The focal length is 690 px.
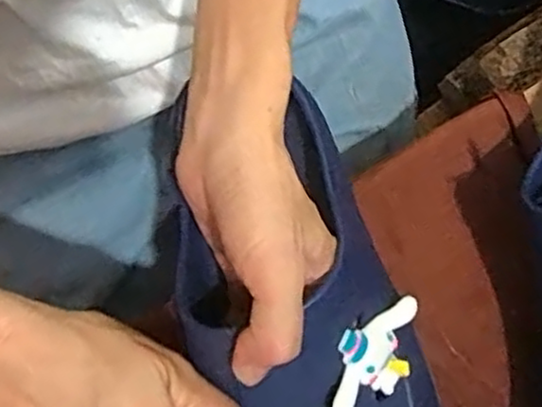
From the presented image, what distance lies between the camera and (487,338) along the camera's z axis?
0.375 meters

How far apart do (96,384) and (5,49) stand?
223 mm

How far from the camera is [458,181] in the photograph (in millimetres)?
377

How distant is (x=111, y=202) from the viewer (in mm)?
506

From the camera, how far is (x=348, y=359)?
0.305 m

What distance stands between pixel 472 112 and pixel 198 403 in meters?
0.210

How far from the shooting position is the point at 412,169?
38.8 cm

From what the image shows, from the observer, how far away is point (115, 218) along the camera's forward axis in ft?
1.660

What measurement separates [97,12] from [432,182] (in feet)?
0.700

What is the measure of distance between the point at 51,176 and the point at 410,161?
25.4 cm

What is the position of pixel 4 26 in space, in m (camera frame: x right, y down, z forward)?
(-0.150, -0.102, 0.402)

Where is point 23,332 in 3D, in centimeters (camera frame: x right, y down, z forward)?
(-9.5, 4.9, 29.1)

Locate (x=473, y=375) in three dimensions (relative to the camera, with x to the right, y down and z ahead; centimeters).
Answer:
(11.0, 9.1, 37.6)

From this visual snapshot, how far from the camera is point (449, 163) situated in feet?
1.246

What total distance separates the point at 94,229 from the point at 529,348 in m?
0.300

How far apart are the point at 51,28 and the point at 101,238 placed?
161mm

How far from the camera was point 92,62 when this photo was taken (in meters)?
0.415

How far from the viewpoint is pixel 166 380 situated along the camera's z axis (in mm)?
296
